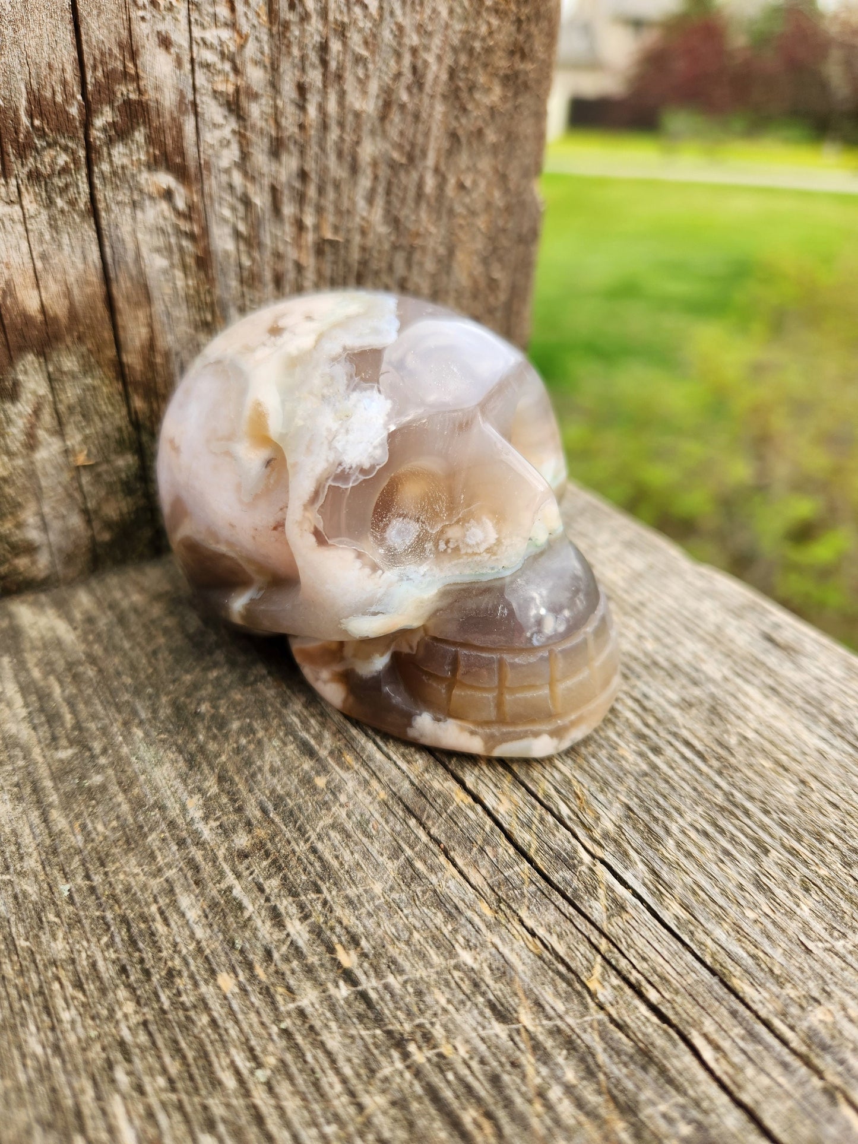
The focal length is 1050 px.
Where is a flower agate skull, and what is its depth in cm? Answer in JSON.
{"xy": [391, 520], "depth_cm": 13.9}
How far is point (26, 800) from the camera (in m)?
0.136
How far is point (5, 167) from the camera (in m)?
0.145
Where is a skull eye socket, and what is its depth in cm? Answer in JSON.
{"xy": [409, 514], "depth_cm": 13.9}
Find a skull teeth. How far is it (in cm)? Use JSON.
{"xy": [514, 677], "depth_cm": 14.0}
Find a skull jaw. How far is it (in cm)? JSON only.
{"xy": [456, 694], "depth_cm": 14.2}
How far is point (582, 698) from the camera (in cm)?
14.5
